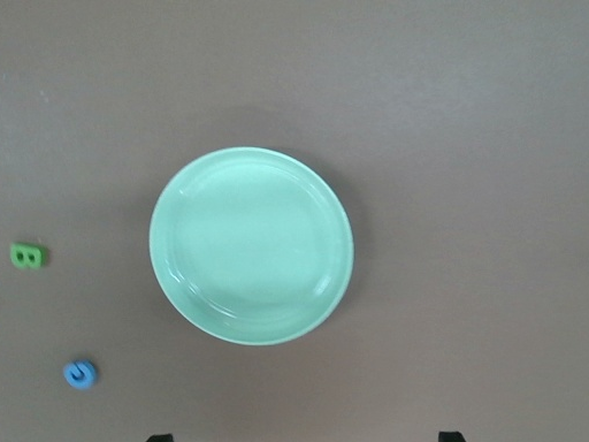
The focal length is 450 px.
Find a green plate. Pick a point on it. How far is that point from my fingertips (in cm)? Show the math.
Where the fingertips would meet: pixel (306, 440), depth ≈ 16.4 cm
Green plate: pixel (253, 244), depth ≈ 45.6 cm
Ahead = object depth - fingertip depth = 45.6 - 16.4 = 29.2 cm
Right of the fingertips ≈ -7.3 cm
Down from the fingertips ≈ -9.4 cm
Straight-line distance = √(ahead² + right² + down²) = √(29.2² + (-7.3)² + (-9.4)²) = 31.5 cm
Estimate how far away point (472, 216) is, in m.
0.449
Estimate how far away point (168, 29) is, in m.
0.400
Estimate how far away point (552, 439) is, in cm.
52.6
